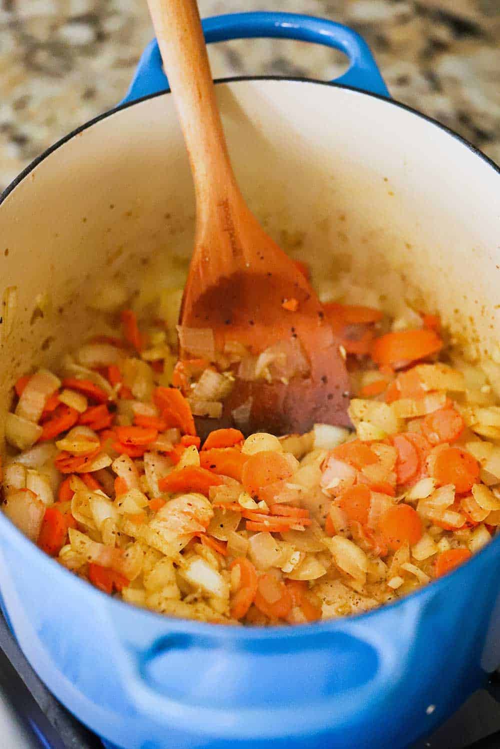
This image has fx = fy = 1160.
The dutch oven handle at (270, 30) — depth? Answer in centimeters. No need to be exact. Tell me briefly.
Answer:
The dutch oven handle at (270, 30) lies at roughly 52 cm from the camera.
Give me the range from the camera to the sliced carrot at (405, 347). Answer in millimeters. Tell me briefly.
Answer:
From the viewpoint of this photo, the sliced carrot at (405, 347) is 580 mm away.
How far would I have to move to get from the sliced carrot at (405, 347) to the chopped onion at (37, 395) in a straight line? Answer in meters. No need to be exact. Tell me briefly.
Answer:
Straight-line distance, the sliced carrot at (405, 347) to the chopped onion at (37, 395): 0.18 m.
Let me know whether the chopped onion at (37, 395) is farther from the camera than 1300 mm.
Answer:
no
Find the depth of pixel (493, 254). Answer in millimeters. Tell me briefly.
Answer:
The range from the camera to pixel (493, 254) is 530 mm.
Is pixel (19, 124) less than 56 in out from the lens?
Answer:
yes
